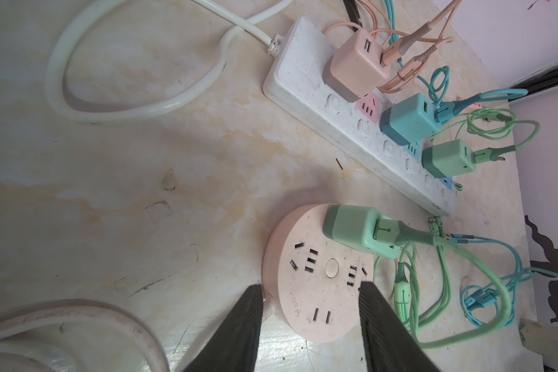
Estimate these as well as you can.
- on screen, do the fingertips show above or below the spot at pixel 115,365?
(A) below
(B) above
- (B)
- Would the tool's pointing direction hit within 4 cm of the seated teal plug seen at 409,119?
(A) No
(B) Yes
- (A)
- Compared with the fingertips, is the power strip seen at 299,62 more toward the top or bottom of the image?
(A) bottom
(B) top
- (B)
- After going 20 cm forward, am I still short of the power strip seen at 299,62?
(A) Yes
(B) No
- (B)
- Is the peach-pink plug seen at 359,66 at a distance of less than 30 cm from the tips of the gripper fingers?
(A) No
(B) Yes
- (B)
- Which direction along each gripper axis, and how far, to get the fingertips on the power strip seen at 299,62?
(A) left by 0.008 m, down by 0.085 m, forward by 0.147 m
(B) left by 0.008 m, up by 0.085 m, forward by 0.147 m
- (B)
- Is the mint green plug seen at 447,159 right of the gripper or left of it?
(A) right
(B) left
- (A)
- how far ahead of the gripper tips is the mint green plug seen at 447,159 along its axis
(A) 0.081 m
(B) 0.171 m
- (B)
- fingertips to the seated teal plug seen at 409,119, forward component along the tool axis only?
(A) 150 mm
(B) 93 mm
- (A)
